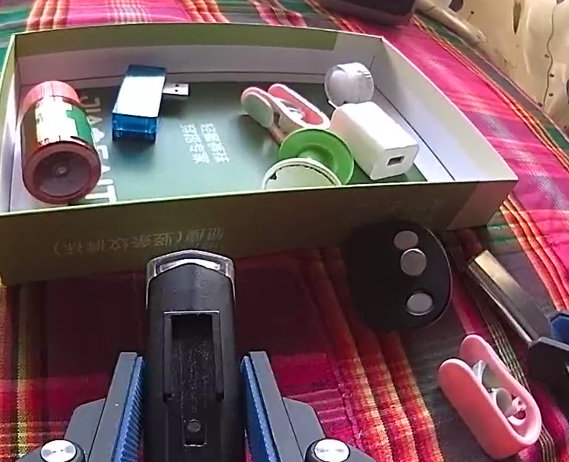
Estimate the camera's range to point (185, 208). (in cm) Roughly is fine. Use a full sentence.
In this image, the depth of point (185, 208) is roughly 14 cm.
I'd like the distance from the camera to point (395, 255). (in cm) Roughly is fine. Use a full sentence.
Point (395, 255) appears at a camera distance of 17 cm.
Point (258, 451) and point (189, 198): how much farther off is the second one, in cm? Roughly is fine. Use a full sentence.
The camera's distance to point (189, 198) is greater than its distance to point (258, 451) by 5 cm.
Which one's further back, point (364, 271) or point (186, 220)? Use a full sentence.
Looking at point (364, 271) and point (186, 220), the one further back is point (364, 271).
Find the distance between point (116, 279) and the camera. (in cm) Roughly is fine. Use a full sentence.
The distance from the camera to point (116, 279) comes out to 15 cm.
